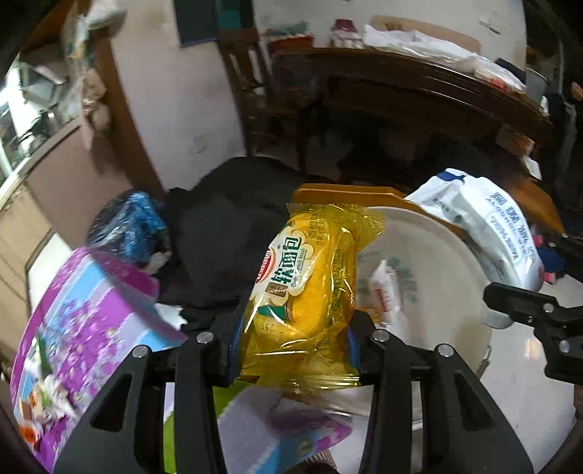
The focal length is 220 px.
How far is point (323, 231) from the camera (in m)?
0.114
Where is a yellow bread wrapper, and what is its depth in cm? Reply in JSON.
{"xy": [300, 306], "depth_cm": 9.3}
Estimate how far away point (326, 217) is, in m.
0.123
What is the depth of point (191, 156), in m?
1.093
